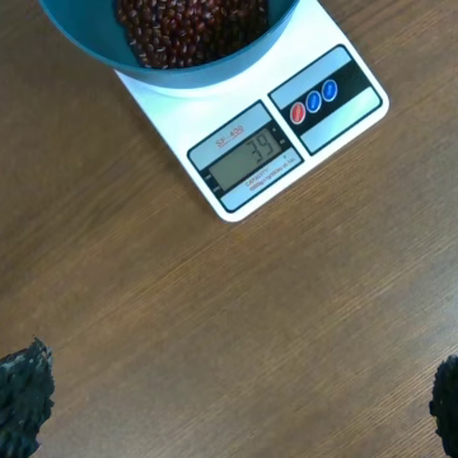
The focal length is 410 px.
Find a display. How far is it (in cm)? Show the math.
Pixel: (253, 153)
Edges: (216, 179), (273, 139)
Apparent size = √((273 − 216)² + (179 − 139)²) = 70 px
Physical size ≈ 5.1 cm
Distance from the camera = focal length × physical size ÷ apparent size = 410 × 5.1 ÷ 70 = 29.9 cm
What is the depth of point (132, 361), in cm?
30.9
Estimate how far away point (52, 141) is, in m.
0.327
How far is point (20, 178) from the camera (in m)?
0.325
